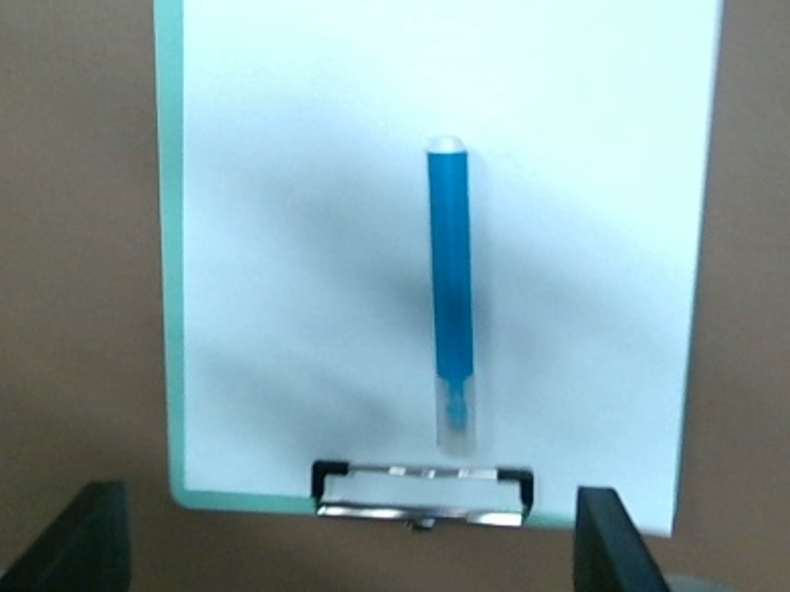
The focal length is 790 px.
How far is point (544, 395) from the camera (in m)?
0.33
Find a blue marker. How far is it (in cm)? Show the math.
Pixel: (449, 160)
Endpoints: (446, 138), (456, 453)
Size in the image = √((456 - 446)² + (453 - 138)²) = 315 px
Physical size ≈ 13.4 cm
Distance = focal length × physical size / size in the image = 790 × 13.4 / 315 = 33.6 cm
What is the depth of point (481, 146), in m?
0.31
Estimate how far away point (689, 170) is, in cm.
31.1
